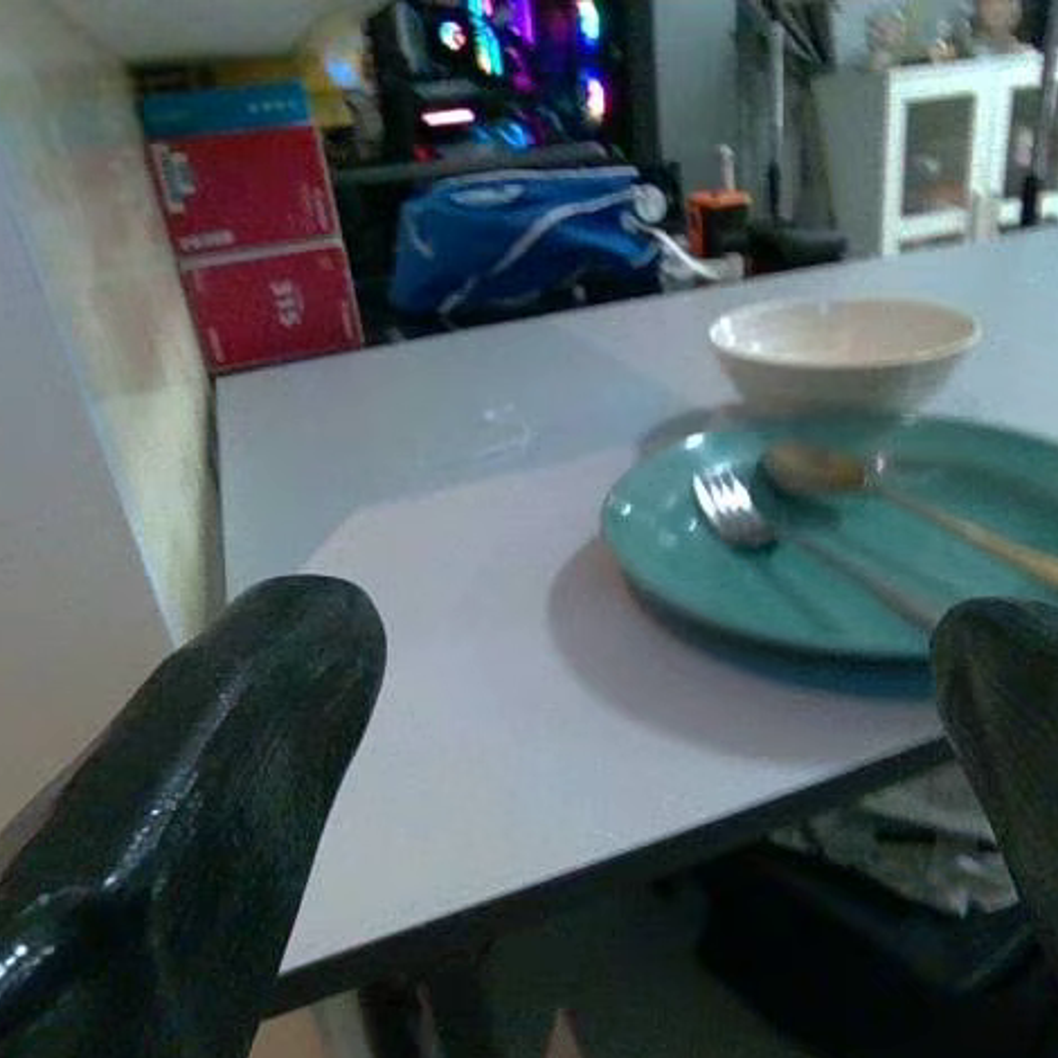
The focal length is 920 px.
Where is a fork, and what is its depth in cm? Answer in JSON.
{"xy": [723, 500], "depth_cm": 42.2}
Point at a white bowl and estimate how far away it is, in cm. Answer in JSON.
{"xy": [888, 372], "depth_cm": 45.2}
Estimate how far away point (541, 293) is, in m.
0.948
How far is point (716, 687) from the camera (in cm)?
32.7
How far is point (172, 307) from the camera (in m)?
0.668
